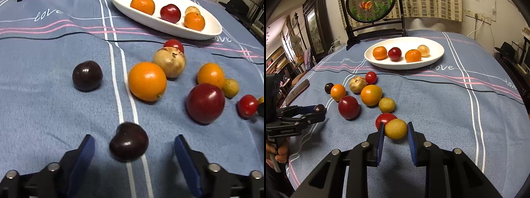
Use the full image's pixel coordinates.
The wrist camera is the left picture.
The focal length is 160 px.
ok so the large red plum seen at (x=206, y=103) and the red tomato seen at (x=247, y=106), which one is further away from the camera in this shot the red tomato
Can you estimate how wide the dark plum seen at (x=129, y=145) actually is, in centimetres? 2.6 cm
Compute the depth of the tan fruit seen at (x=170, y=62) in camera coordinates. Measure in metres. 0.168 m
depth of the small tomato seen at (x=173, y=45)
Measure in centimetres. 19.7 cm
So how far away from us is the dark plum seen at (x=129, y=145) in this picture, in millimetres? 106 mm
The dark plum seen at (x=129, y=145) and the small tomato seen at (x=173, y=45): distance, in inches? 5.9 in
